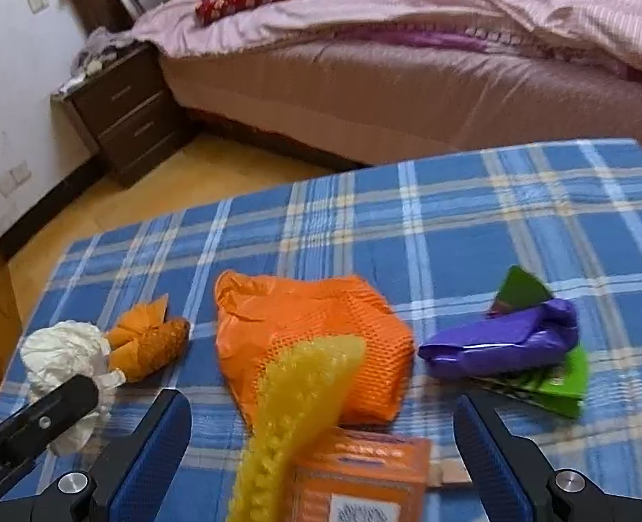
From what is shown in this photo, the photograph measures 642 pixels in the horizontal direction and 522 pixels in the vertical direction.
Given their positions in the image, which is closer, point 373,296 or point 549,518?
point 549,518

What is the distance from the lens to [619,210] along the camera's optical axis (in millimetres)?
233

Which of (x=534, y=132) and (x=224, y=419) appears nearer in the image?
(x=224, y=419)

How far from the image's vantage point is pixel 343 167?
121.8 cm

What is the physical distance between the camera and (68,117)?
160.0cm

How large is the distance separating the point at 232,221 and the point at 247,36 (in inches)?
41.63

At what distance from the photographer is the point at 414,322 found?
0.22 meters

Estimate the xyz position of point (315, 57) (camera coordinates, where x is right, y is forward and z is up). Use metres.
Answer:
(-0.014, 0.968, 0.504)

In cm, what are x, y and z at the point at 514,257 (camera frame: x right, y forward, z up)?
(11.4, 23.4, 0.3)

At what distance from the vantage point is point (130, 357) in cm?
23.3

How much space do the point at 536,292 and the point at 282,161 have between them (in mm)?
1321

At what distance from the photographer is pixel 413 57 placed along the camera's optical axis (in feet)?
2.60

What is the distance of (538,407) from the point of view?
0.557 feet

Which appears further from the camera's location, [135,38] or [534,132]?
[135,38]

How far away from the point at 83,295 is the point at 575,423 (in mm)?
369

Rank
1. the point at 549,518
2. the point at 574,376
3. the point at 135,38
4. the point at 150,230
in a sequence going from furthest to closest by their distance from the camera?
the point at 135,38 > the point at 150,230 > the point at 574,376 > the point at 549,518

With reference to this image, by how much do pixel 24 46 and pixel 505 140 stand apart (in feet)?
6.26

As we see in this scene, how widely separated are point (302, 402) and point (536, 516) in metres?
0.07

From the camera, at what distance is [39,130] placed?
1566 millimetres

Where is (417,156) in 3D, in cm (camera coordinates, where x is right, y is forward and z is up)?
(22.4, 95.8, 24.6)

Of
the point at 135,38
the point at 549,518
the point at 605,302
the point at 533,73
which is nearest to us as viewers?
the point at 549,518

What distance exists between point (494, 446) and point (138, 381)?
22.8 centimetres

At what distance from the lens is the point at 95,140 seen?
1503 mm
